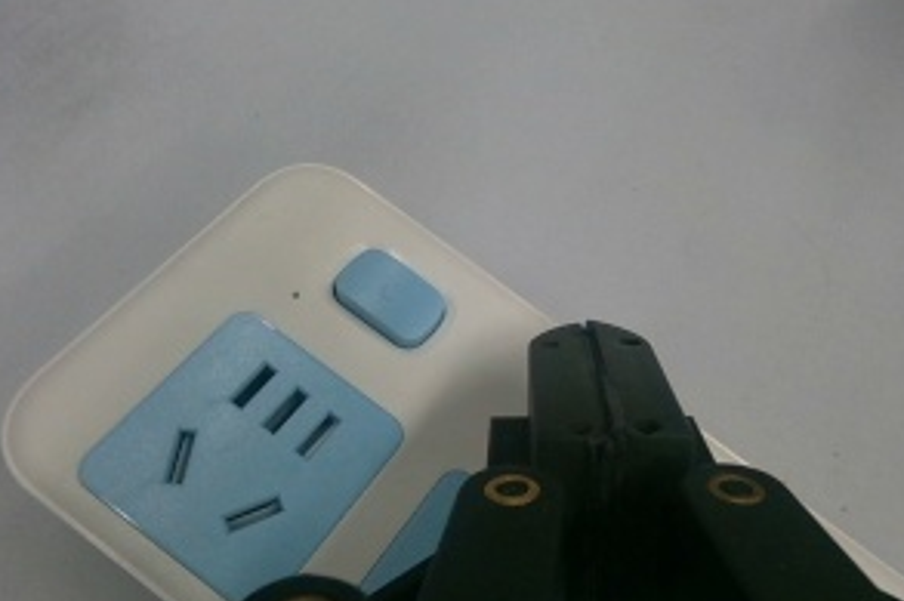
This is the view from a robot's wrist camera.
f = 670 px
What does the end button measure across?
1.2 cm
From this vantage point, how far off is the end button?
11.5 cm
Measure longest side of the end button.
1.9 cm
